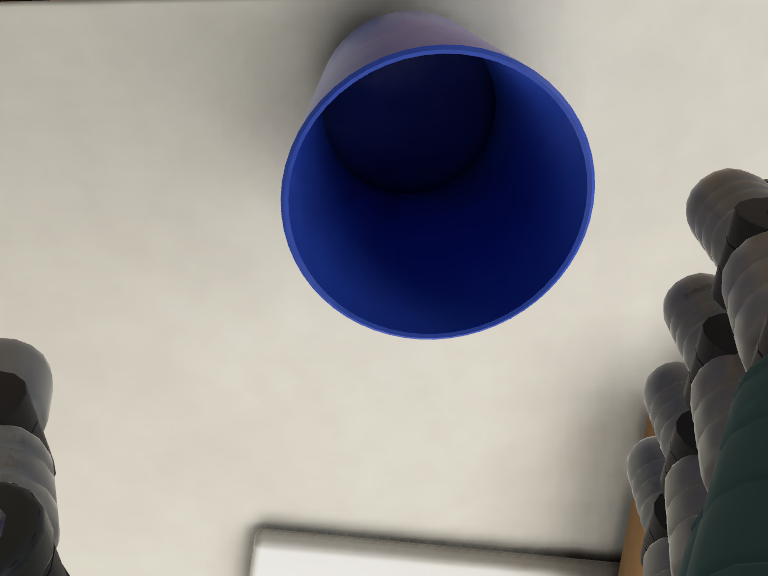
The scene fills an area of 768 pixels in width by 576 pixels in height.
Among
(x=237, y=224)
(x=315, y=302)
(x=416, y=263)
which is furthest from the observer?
(x=315, y=302)

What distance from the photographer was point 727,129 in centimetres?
28.1

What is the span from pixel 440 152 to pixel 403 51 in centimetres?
11.9

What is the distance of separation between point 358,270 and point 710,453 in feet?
0.431

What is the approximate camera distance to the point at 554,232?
194 millimetres

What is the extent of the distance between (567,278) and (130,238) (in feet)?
0.672

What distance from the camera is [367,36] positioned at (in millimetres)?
206

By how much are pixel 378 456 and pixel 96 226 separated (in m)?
0.191

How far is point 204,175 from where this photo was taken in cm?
28.1

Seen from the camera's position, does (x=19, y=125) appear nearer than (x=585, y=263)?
Yes

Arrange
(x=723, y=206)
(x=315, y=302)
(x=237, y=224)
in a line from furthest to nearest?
1. (x=315, y=302)
2. (x=237, y=224)
3. (x=723, y=206)

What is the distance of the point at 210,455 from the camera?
360 millimetres

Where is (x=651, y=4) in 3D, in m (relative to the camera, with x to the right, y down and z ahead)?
(0.105, -0.111, 0.254)

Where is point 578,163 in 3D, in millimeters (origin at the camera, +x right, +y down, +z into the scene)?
(53, -34, 176)

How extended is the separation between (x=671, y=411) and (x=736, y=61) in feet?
0.640

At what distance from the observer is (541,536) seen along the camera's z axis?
1.329 feet

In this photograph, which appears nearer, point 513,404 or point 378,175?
point 378,175

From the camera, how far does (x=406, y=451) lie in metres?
0.365

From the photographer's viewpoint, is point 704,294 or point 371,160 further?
point 371,160

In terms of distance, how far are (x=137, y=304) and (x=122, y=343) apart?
0.082 feet

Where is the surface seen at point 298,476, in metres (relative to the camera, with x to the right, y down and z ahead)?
(-0.049, 0.108, 0.371)

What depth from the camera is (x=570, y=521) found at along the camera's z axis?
1.311 ft

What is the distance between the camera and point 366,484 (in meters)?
0.376
